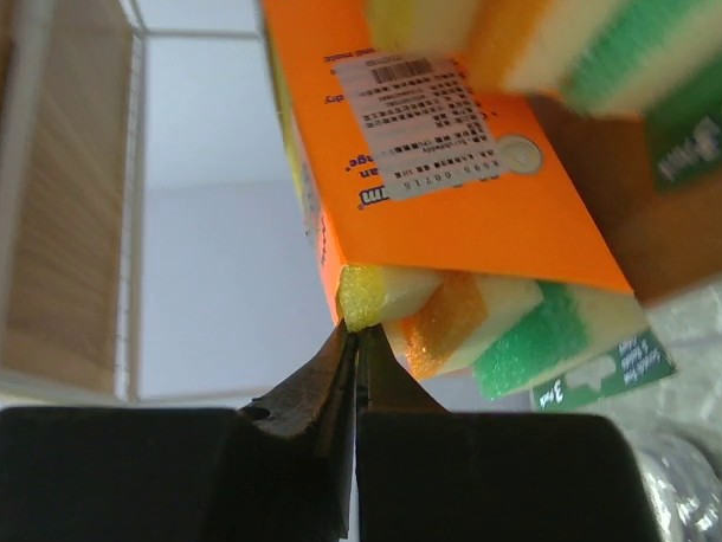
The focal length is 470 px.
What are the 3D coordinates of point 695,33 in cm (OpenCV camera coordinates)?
(5.9, -4.2, 7.9)

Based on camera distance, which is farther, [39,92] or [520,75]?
[39,92]

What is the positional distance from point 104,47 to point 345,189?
0.16 m

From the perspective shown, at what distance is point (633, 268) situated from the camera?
11.5cm

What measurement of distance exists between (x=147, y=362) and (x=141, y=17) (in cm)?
53.4

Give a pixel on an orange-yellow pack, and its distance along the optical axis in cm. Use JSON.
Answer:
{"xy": [451, 167], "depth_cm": 11.5}

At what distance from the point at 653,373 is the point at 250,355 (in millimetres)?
638

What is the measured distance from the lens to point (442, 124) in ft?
0.39

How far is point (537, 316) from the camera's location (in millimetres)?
116

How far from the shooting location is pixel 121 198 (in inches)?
7.98

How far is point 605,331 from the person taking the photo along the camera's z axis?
10.4 centimetres

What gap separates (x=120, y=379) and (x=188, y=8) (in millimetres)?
271

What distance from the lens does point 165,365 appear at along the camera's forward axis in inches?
26.42

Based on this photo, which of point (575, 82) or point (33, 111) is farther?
point (33, 111)

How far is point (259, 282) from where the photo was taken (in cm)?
70.7

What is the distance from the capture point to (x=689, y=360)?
39.5cm

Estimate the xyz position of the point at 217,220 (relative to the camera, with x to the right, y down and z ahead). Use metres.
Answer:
(-0.217, -0.076, 0.712)

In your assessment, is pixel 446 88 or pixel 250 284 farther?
pixel 250 284
